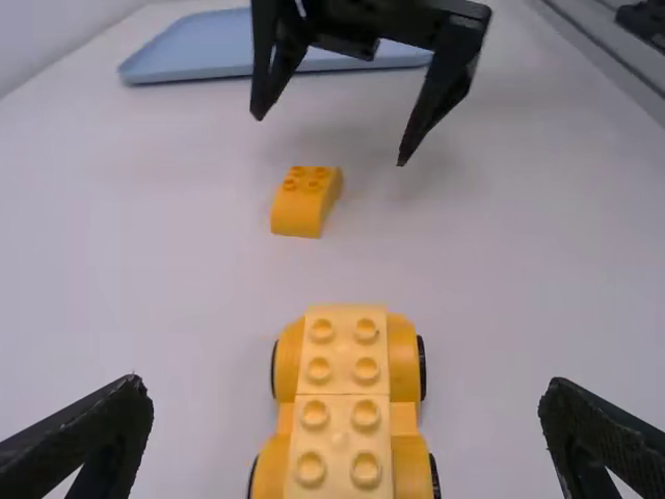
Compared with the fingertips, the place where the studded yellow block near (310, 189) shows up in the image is higher.
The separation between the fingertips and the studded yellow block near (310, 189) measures 17 cm.
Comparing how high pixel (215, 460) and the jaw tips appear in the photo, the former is lower.
